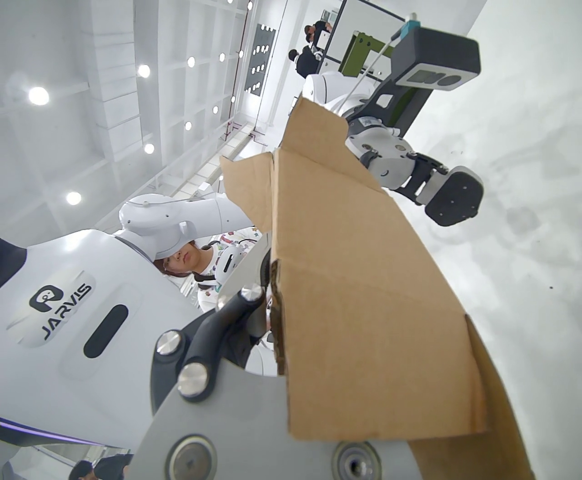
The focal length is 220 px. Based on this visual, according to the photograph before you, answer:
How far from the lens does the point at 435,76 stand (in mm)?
166

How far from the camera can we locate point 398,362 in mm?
61

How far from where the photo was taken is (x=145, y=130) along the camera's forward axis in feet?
15.246

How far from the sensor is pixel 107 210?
4299 mm

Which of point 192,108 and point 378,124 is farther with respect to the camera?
point 192,108

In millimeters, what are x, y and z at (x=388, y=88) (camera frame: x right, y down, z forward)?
(111, -150, 221)

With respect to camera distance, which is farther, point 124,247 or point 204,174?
point 204,174

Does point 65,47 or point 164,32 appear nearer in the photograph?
point 65,47

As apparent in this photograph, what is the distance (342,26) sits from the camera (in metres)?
1.141

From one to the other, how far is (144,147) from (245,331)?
19.051 ft

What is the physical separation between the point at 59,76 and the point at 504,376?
5330 mm

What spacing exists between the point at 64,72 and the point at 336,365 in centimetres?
526.7

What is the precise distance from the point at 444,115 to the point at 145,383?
2.080ft

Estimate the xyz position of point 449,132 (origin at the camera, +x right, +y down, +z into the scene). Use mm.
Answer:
(278, -162, 342)

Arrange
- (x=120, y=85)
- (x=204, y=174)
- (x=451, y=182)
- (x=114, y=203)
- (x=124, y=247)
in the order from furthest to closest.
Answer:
1. (x=204, y=174)
2. (x=114, y=203)
3. (x=120, y=85)
4. (x=124, y=247)
5. (x=451, y=182)

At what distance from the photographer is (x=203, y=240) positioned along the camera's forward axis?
940 millimetres

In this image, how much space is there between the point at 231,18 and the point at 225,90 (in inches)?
67.30

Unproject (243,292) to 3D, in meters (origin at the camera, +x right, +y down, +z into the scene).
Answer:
(-0.016, 0.025, 0.083)

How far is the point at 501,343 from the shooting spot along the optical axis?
18.4 centimetres

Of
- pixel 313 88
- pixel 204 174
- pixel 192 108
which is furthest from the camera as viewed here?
pixel 204 174

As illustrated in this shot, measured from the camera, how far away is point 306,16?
507.5 cm

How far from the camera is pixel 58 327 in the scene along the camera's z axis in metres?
0.224

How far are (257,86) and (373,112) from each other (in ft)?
23.970
